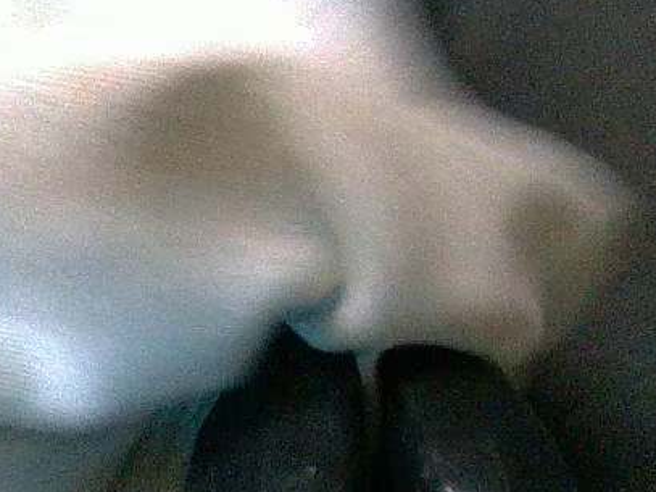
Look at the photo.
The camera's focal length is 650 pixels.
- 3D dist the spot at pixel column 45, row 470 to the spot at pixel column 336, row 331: 1.3 inches
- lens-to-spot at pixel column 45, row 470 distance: 2.7 inches
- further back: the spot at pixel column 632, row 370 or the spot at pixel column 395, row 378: the spot at pixel column 632, row 370
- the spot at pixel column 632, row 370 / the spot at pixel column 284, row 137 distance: 5.2 inches
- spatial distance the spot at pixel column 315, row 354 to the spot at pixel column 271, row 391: 0.2 inches
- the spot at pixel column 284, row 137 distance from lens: 2.4 inches
